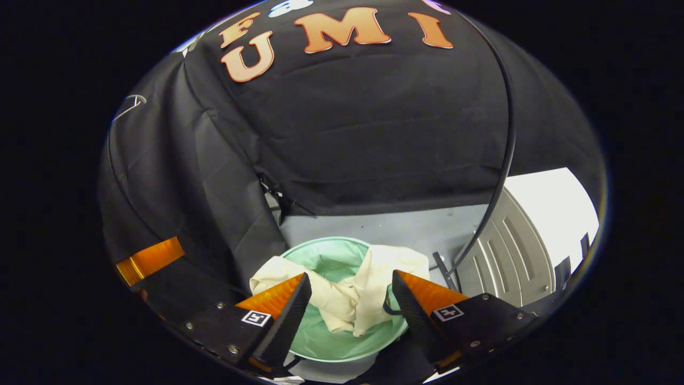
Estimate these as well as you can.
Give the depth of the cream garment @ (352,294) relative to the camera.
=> About 404 mm.
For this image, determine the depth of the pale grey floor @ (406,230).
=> About 895 mm.
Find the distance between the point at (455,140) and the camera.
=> About 708 mm.
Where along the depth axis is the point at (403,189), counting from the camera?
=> About 975 mm.
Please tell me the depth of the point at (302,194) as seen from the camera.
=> About 1108 mm.
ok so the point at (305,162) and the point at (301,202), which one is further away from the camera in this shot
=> The point at (301,202).
